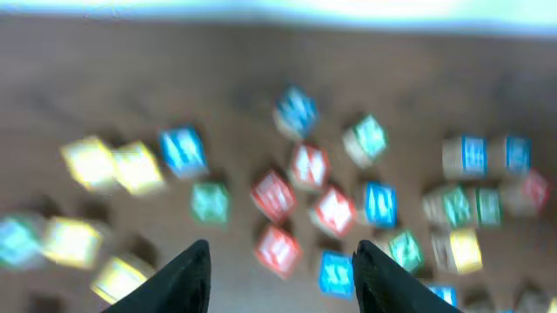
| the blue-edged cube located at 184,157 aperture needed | 3.5cm |
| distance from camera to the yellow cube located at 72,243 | 22.4cm |
